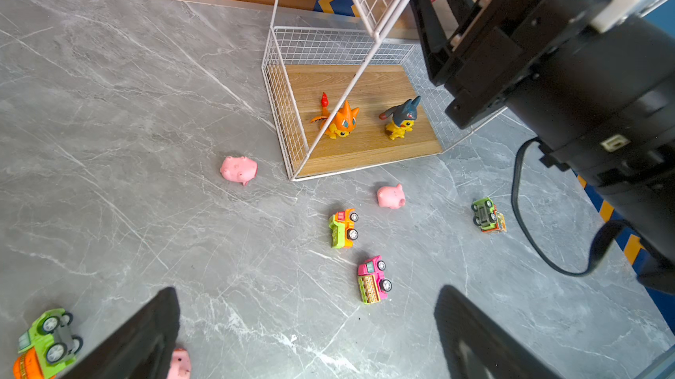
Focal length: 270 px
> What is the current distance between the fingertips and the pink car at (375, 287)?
269 millimeters
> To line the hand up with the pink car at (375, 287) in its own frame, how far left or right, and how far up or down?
right: 84 millimeters, down: 200 millimeters
